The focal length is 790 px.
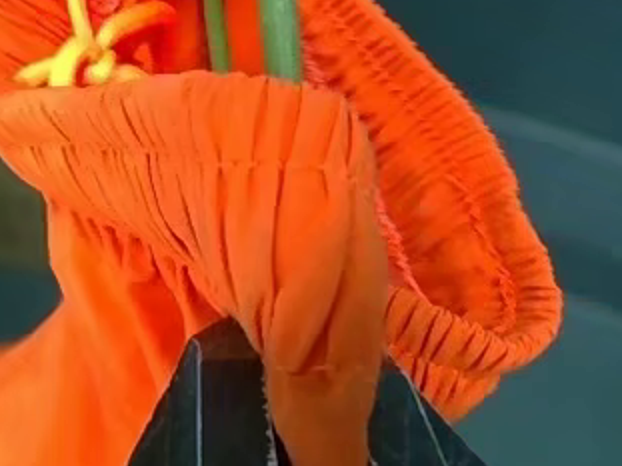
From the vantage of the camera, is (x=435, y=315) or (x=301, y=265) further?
(x=435, y=315)

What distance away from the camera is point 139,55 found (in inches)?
5.33

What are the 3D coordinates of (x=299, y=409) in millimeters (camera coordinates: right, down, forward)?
(-1, 15, 66)

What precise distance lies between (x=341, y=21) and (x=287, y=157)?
65 mm

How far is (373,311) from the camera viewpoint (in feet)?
0.227

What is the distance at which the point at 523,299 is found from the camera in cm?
12.5

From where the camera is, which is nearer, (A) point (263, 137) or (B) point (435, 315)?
(A) point (263, 137)

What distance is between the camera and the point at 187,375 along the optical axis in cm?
7.1

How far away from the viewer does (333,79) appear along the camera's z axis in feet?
0.422

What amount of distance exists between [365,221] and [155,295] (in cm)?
4.8

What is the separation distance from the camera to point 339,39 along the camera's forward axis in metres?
0.129

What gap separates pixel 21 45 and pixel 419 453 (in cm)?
9.9

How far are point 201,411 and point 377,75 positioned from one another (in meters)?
0.077

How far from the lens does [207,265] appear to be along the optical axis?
0.078 m

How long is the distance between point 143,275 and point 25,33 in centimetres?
5.2

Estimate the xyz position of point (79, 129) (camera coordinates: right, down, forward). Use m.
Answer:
(-0.026, -0.012, 0.089)

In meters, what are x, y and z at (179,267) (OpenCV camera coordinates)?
(-0.016, 0.004, 0.093)

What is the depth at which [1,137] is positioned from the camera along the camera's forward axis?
10.3cm

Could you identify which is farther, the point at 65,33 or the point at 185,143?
the point at 65,33

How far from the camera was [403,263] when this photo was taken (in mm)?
126
